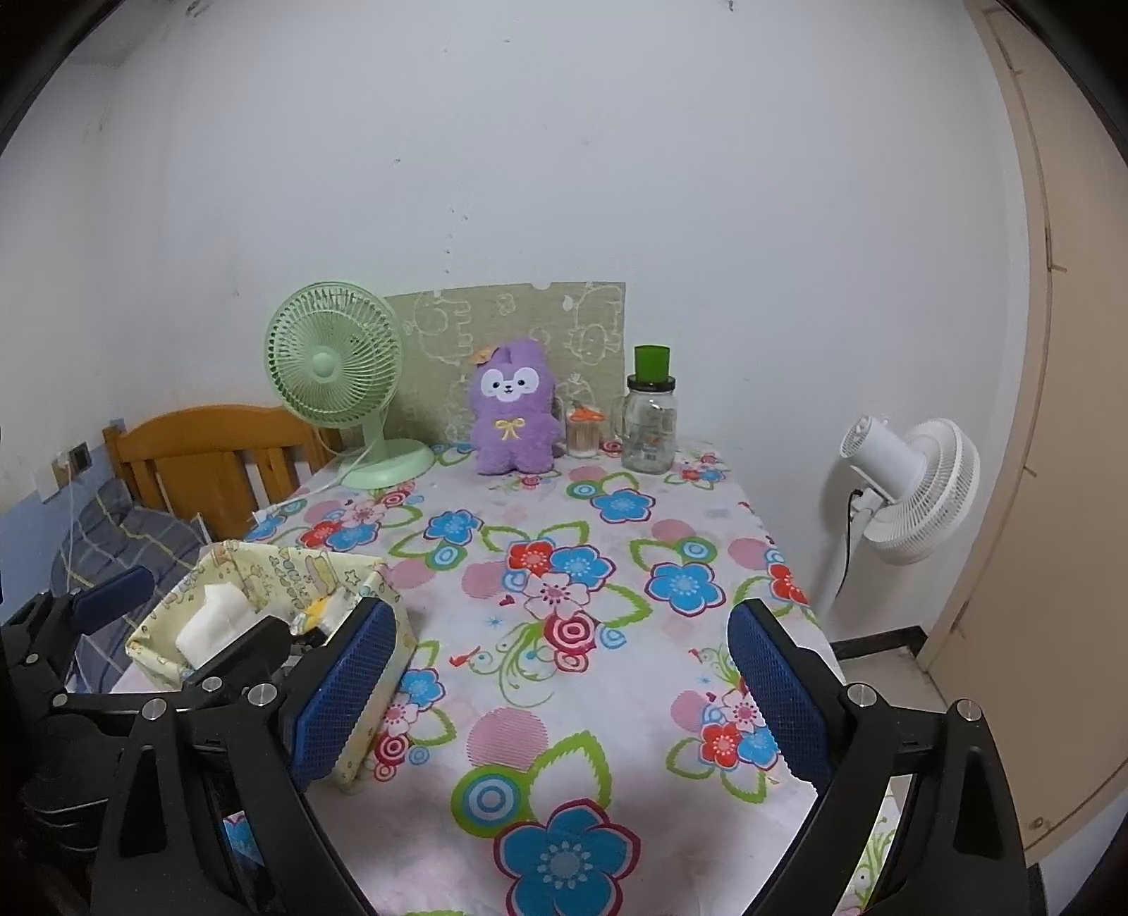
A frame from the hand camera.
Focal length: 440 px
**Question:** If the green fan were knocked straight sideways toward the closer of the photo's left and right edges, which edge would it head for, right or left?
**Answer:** left

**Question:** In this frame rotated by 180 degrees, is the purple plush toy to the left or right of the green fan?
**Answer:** left

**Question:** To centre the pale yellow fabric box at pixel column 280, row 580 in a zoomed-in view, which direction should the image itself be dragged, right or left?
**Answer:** right

